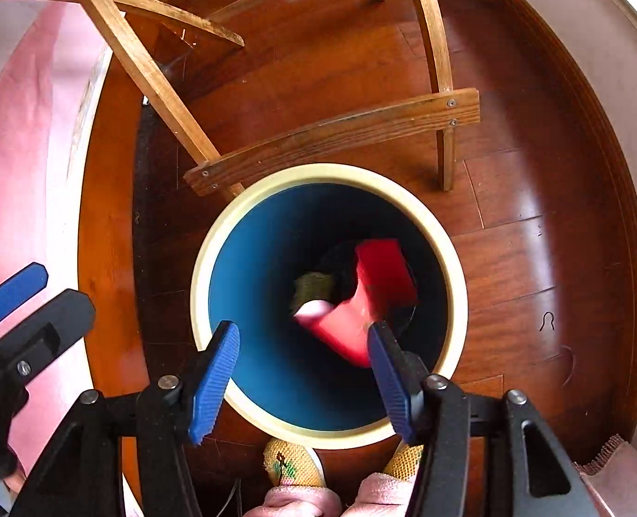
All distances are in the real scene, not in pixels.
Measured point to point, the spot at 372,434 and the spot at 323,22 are 87 cm apart.
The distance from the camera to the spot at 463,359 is 44 cm.
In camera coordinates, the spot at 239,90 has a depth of 63 cm.
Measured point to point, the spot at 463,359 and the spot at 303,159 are 43 cm apart.
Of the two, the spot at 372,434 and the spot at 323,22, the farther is the spot at 323,22.
